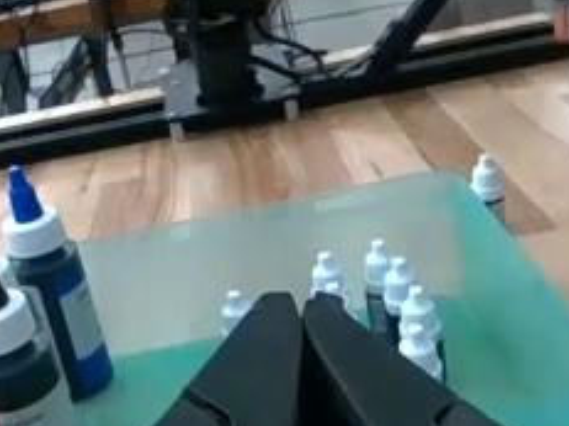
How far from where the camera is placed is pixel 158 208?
24.60 inches

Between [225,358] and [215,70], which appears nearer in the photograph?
[225,358]

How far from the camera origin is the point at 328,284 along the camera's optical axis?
1.265 ft

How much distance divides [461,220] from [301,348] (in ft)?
1.062

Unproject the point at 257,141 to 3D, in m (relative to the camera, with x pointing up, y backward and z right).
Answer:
(0.065, -0.720, -0.025)

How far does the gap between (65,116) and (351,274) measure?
50.8cm

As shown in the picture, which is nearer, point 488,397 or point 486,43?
point 488,397

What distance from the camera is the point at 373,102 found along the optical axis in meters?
0.766

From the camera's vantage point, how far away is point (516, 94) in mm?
713

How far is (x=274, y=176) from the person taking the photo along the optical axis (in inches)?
25.27

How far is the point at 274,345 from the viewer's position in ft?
0.283

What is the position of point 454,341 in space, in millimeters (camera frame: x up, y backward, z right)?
(-61, -387, 80)

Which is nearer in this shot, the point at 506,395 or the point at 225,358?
the point at 225,358

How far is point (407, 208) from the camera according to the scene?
1.371 ft

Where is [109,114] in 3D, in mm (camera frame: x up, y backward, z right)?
(103, -821, -183)

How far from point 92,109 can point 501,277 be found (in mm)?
577

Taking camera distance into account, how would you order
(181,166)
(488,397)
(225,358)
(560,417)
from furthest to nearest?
(181,166) → (488,397) → (560,417) → (225,358)

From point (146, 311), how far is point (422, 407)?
0.374m

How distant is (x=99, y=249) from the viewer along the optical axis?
41.6 centimetres

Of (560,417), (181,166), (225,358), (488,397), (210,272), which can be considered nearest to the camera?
(225,358)

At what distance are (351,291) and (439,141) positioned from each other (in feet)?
0.856

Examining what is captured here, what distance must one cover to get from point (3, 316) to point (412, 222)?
0.219 meters

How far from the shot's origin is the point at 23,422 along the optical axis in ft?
0.947
